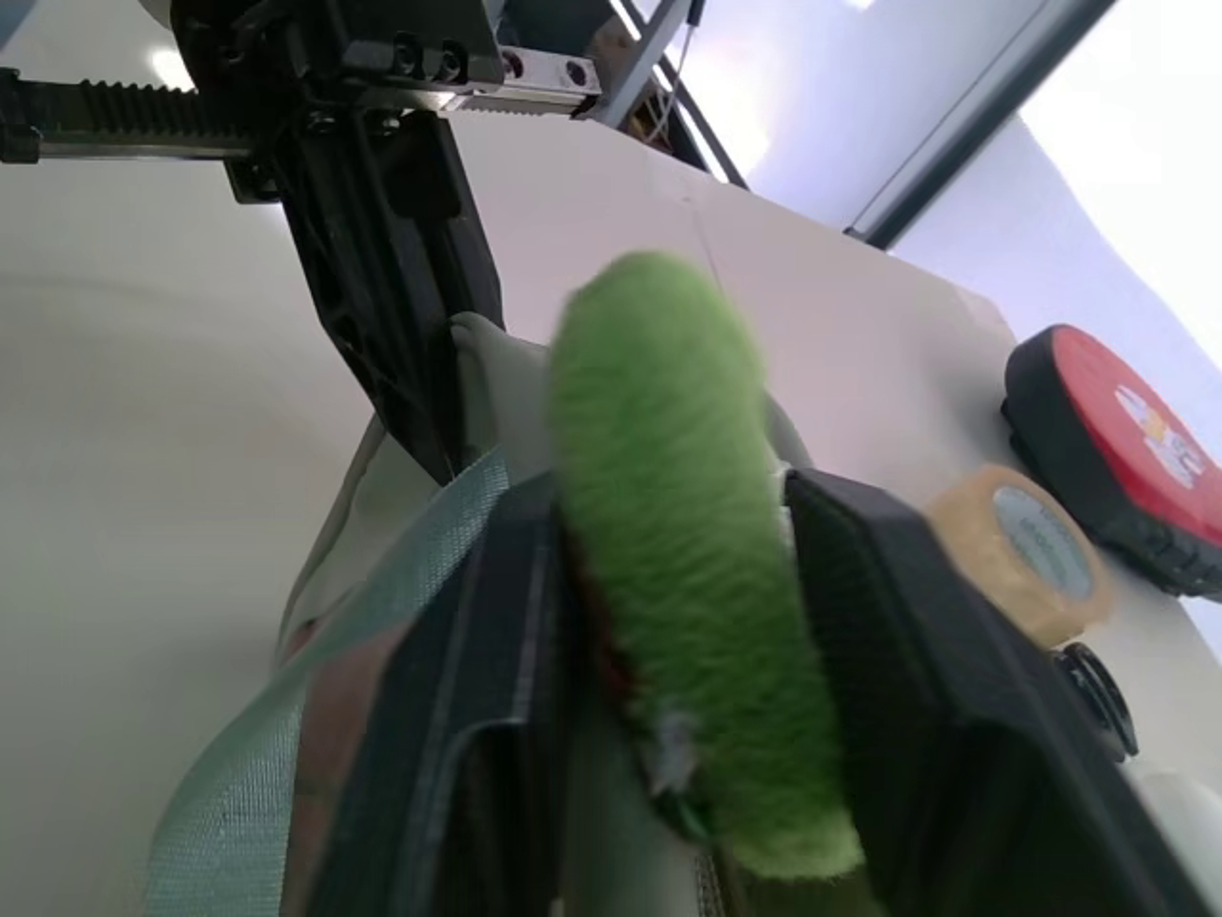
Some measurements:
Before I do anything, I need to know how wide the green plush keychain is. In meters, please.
0.020 meters
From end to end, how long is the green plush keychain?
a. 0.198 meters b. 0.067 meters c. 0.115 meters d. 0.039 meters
b. 0.067 meters
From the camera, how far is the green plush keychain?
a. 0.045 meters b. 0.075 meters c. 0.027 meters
b. 0.075 meters
